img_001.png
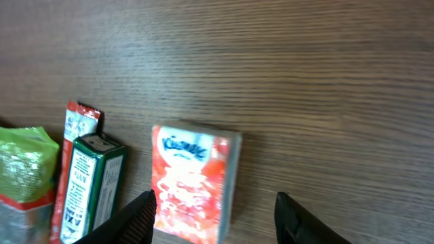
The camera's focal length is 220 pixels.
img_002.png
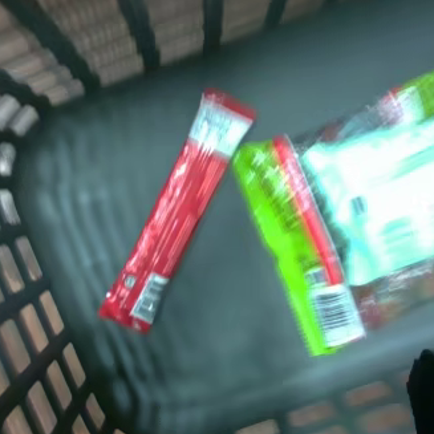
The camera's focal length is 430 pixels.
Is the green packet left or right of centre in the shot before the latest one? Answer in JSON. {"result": "left"}
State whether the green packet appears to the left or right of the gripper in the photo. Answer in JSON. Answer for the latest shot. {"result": "right"}
